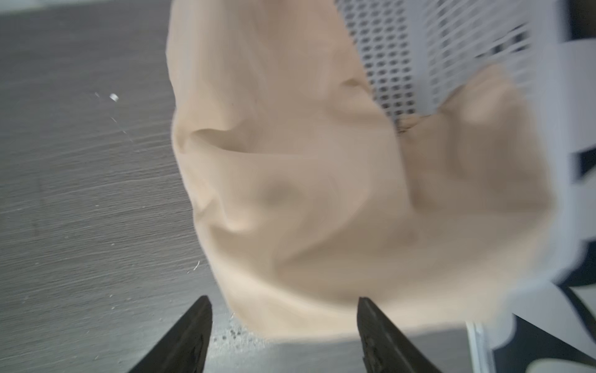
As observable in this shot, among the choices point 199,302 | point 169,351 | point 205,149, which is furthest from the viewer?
point 205,149

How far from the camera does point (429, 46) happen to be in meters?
0.242

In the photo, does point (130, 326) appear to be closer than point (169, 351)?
No

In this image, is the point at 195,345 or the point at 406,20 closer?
the point at 195,345

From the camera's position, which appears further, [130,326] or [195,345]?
[130,326]

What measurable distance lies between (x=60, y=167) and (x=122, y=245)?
0.111m

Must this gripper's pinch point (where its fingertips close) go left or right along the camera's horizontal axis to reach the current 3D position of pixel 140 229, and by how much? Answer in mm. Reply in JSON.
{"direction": "left", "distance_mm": 172}

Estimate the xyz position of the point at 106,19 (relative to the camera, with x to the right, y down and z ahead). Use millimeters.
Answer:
(-209, -185, 244)

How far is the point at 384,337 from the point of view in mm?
69

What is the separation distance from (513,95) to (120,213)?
40.1 cm

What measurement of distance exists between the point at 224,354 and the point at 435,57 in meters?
0.413

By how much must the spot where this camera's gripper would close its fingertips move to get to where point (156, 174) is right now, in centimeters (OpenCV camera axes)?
(-15.3, -6.6, 15.6)

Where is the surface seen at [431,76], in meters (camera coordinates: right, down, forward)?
(0.171, -0.121, 0.243)

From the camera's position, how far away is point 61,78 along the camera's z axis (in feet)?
0.797

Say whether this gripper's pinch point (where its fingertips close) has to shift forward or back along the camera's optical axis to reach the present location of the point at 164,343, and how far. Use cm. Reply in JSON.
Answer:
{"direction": "back", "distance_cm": 2.7}

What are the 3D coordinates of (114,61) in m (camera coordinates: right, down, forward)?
(-0.200, -0.140, 0.245)

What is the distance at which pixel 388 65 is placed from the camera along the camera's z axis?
25.3 cm

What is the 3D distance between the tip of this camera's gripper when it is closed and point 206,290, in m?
0.198

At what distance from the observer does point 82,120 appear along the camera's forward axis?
24.5cm

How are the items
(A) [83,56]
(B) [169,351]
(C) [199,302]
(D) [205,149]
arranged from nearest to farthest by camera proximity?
1. (B) [169,351]
2. (C) [199,302]
3. (D) [205,149]
4. (A) [83,56]

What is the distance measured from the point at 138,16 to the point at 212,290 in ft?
1.044

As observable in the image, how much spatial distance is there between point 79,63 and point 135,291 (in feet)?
0.855

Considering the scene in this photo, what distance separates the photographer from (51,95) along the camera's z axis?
24.3 centimetres

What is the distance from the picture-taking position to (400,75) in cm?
25.4

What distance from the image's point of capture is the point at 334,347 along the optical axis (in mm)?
264

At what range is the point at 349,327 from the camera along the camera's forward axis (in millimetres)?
123

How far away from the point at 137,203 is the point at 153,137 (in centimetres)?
7.5
